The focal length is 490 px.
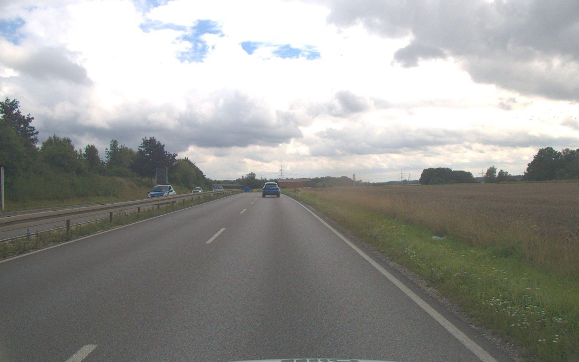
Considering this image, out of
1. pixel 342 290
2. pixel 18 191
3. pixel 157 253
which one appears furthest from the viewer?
pixel 18 191

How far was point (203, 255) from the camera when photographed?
33.5 feet

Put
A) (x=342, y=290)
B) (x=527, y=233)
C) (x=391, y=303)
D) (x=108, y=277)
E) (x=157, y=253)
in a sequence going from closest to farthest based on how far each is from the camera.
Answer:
1. (x=391, y=303)
2. (x=342, y=290)
3. (x=108, y=277)
4. (x=157, y=253)
5. (x=527, y=233)

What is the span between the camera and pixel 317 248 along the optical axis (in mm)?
11328

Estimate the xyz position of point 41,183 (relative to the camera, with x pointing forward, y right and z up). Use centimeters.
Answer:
(5534, -2872, -55)

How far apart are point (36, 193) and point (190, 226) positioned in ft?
133

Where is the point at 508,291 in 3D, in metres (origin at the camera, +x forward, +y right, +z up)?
(6.07, 2.67, -1.35)

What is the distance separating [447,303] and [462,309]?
1.10 ft

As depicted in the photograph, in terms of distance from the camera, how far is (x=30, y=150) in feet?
181

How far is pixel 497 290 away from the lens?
628cm

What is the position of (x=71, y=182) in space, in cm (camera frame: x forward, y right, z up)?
(6459, -2956, -54)

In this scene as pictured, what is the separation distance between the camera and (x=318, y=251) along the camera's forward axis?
1082 cm

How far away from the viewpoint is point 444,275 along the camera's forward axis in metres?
7.59

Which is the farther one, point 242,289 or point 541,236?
point 541,236

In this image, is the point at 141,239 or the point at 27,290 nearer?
the point at 27,290

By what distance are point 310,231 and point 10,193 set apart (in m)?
39.9

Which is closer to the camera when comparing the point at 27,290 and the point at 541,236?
the point at 27,290

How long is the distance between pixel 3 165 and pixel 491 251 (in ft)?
153

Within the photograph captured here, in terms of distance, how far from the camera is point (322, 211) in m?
26.0

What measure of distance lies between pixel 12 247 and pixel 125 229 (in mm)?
4233

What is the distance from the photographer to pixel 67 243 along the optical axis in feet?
41.3

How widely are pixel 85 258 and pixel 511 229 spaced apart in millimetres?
10040

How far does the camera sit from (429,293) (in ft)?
22.6
